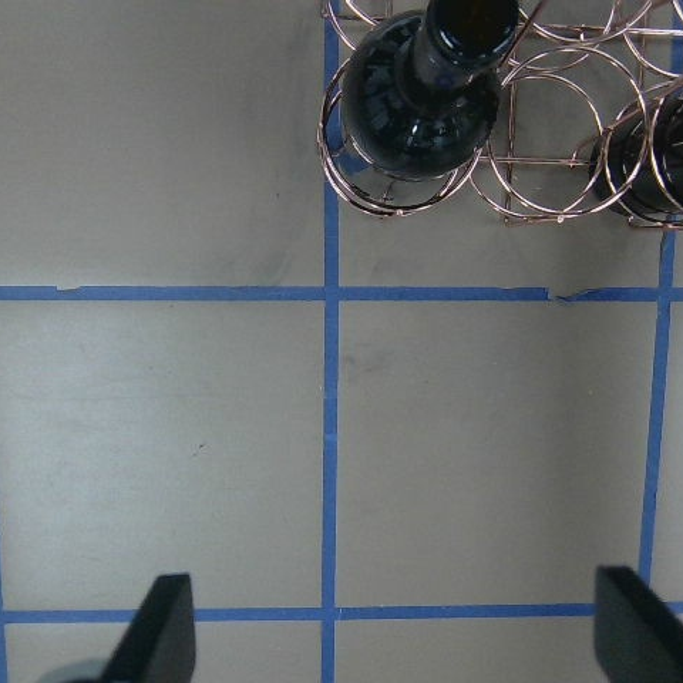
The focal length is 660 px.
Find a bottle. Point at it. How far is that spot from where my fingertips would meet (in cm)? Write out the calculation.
Where the fingertips would meet: at (390, 584), depth: about 16.0 cm
Bottle: at (420, 81), depth: about 25.0 cm
Ahead = object depth - fingertip depth = 25.0 - 16.0 = 9.0 cm
Right of the fingertips: about 1.8 cm
Down from the fingertips: about -15.7 cm
Distance = sqrt(ahead^2 + right^2 + down^2) = sqrt(9.0^2 + 1.8^2 + (-15.7)^2) = 18.2 cm
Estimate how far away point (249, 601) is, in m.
0.489
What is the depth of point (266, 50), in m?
0.439
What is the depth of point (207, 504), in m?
0.479
